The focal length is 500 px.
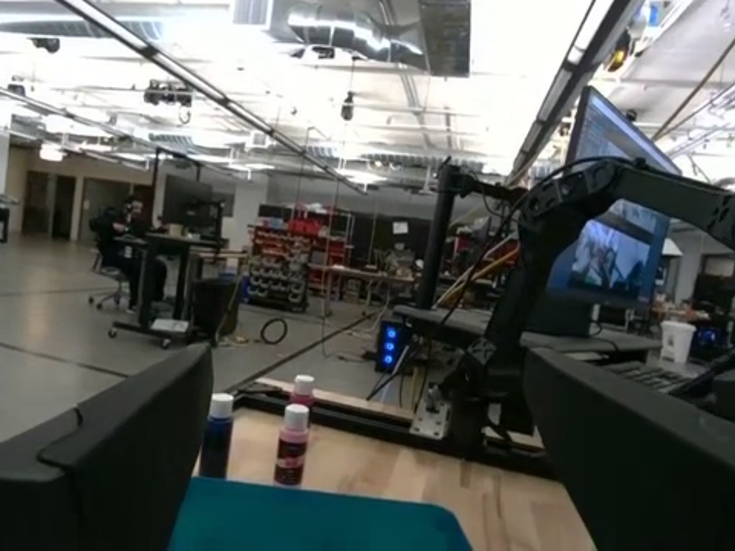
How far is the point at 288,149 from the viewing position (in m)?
4.66

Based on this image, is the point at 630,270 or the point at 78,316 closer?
the point at 630,270

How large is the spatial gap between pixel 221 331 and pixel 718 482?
3692 mm

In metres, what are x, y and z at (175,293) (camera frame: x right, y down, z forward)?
(-1.442, 0.132, 3.605)

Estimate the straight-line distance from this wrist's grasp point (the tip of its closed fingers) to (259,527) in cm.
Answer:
36.0

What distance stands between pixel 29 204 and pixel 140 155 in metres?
1.34

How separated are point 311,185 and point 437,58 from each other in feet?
6.29

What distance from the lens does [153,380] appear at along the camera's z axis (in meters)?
0.08

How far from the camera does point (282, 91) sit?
14.327ft

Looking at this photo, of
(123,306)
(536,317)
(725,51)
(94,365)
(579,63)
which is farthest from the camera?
(123,306)

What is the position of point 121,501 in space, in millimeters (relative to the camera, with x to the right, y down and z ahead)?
(-35, 32, 67)

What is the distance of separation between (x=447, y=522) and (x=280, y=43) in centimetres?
324.2

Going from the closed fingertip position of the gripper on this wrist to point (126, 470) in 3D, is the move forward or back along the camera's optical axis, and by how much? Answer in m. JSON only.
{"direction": "back", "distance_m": 0.042}

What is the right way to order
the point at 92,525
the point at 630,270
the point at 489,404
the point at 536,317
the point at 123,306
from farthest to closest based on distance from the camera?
1. the point at 123,306
2. the point at 630,270
3. the point at 536,317
4. the point at 489,404
5. the point at 92,525

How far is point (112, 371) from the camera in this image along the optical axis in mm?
2609

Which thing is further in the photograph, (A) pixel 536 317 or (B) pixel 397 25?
(B) pixel 397 25

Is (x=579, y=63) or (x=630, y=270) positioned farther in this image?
(x=579, y=63)

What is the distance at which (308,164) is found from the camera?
469.7cm

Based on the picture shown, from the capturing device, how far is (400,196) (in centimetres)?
472.9

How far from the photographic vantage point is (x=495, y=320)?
695 mm

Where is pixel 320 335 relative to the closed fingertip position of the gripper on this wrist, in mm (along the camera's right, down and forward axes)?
(-349, 424, 3512)

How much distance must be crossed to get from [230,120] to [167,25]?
5.220 feet

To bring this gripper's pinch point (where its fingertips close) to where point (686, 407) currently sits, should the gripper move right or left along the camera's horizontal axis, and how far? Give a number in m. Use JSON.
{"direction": "right", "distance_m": 0.048}

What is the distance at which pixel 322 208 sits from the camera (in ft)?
14.76

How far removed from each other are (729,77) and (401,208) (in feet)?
8.18

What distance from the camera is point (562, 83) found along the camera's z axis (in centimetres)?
269.2

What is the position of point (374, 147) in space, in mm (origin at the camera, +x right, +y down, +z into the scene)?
(54, -1186, 4638)
